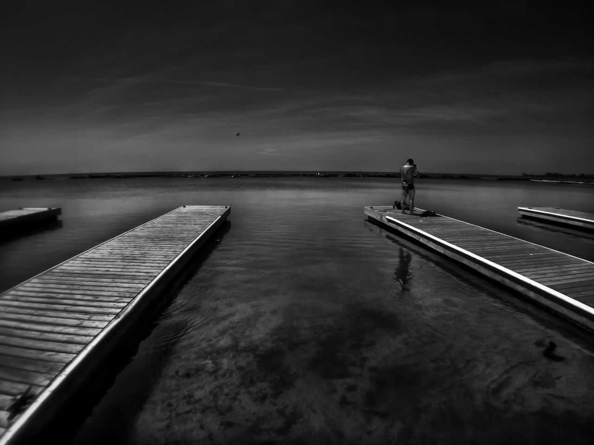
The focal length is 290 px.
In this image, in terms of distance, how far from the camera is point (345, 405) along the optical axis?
3.98 meters

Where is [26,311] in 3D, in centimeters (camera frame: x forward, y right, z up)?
(487, -451, -149)

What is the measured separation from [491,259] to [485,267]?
288 mm

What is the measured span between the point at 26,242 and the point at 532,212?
89.1 ft

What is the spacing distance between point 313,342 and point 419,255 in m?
7.11

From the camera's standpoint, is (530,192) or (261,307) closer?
(261,307)

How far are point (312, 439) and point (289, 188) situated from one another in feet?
161

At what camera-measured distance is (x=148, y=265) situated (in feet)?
24.3

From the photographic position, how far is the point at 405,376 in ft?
14.8

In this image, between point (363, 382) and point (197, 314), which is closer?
point (363, 382)

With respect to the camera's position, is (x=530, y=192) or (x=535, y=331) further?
(x=530, y=192)

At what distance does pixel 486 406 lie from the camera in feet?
12.9

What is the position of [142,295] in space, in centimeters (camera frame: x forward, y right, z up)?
(566, -300, -141)

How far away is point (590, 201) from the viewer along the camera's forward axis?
32875 mm

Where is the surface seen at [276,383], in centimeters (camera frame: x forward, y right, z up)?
(436, -31, -240)

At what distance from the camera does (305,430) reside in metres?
3.61

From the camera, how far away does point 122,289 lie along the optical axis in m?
5.88

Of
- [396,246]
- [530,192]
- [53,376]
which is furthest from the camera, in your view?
[530,192]

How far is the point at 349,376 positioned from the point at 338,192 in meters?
39.8

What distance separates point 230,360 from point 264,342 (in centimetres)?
73

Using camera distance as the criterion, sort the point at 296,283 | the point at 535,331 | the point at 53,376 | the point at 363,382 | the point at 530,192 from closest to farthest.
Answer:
1. the point at 53,376
2. the point at 363,382
3. the point at 535,331
4. the point at 296,283
5. the point at 530,192

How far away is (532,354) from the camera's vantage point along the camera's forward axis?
4.98 m

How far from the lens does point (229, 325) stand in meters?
5.93
